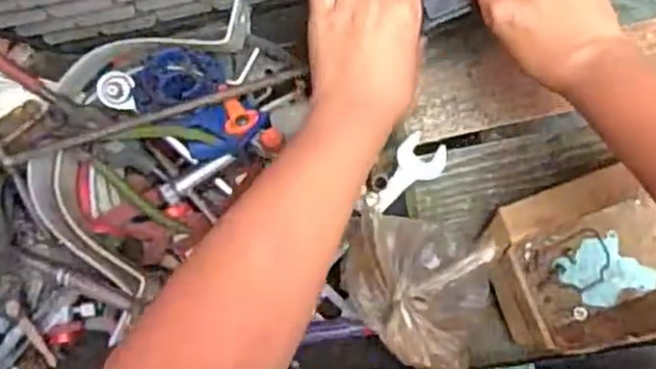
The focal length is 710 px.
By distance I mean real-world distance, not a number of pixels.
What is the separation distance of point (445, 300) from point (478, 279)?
1.37 inches

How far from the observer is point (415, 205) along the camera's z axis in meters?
0.666

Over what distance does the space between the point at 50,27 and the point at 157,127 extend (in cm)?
13.6

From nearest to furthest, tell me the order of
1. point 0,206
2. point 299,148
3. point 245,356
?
point 245,356
point 299,148
point 0,206

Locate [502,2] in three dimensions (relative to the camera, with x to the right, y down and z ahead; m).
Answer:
(0.126, -0.131, 0.489)

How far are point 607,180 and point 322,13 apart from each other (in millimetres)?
287

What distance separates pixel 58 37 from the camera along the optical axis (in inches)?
27.30

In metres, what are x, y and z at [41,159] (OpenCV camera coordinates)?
(-0.244, -0.024, 0.640)

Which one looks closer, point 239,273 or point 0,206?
point 239,273

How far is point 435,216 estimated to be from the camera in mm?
666

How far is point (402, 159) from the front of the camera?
0.653 meters

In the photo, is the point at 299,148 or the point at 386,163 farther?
the point at 386,163

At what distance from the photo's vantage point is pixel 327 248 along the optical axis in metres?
0.450

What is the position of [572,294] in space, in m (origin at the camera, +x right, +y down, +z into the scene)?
(0.226, 0.101, 0.646)

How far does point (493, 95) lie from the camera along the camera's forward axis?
647mm

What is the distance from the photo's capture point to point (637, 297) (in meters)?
0.626

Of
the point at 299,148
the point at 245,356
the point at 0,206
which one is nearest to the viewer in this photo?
the point at 245,356

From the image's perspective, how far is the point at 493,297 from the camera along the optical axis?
0.639m

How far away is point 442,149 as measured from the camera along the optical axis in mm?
649

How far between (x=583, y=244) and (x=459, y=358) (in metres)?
0.155

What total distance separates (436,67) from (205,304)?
1.160 ft

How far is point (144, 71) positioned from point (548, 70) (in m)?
0.345
